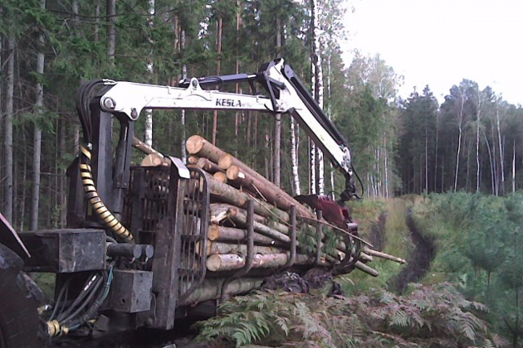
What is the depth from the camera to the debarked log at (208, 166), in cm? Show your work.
Edge pixels: (198, 158), (223, 172)
True size across the line of sight: about 38.9 cm
Apparent size = sqrt((223 - 198)^2 + (172 - 158)^2) = 29 px
Focal length: about 550 px
Distance = focal length * true size / apparent size = 550 * 38.9 / 29 = 737.8 cm
